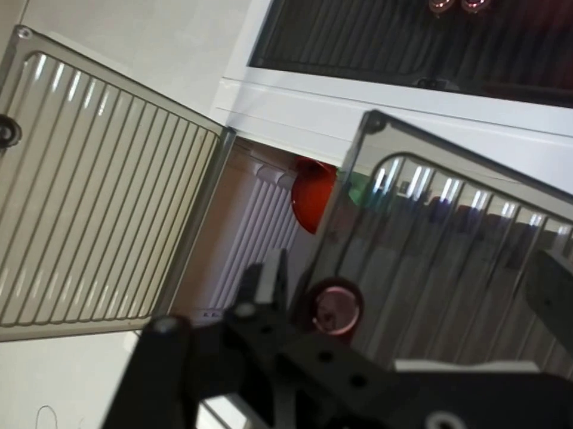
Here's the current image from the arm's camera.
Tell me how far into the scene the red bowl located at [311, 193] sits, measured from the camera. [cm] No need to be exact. ~53 cm
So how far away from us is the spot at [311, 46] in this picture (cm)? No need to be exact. ~38 cm
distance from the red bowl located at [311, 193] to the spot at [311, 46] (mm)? ~193 mm
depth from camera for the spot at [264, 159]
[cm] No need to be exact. ~50 cm
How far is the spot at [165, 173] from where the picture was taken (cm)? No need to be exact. ~40 cm
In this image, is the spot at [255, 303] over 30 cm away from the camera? No
